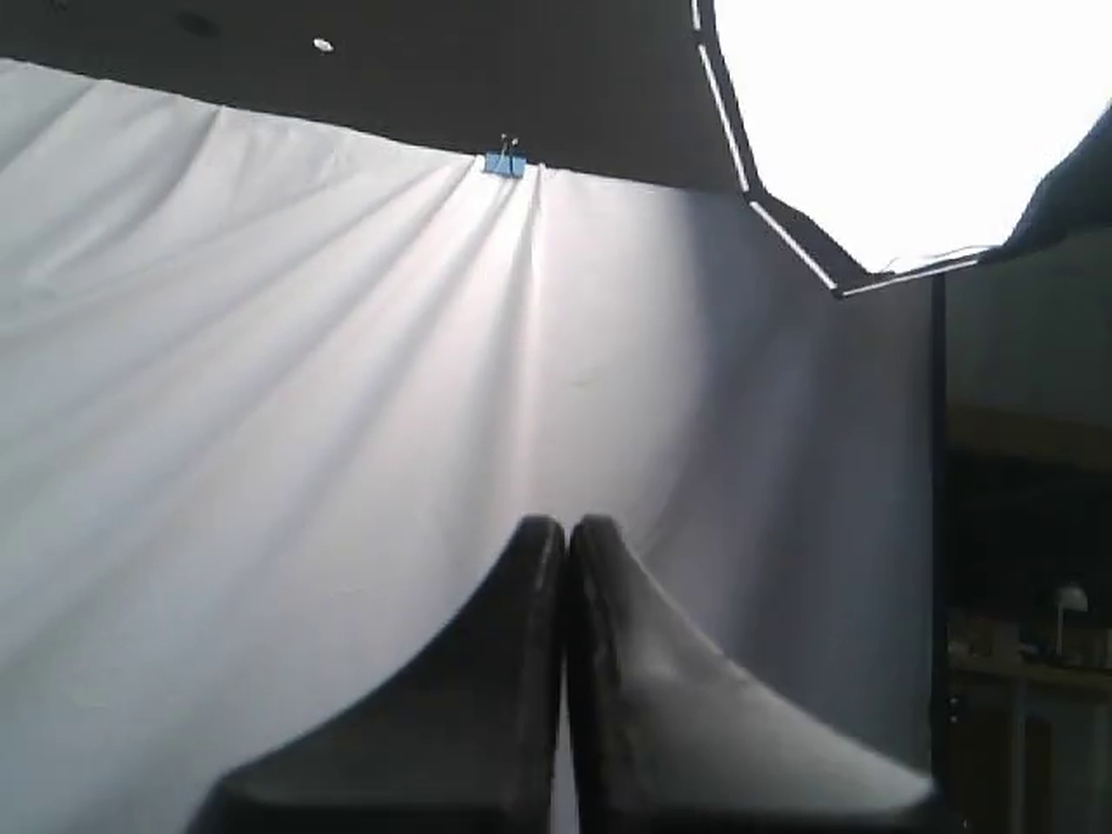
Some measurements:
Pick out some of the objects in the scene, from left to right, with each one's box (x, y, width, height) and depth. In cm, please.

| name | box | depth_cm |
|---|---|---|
| white backdrop curtain | [0, 61, 931, 773] | 102.9 |
| blue binder clip | [483, 134, 43, 45] | 117.7 |

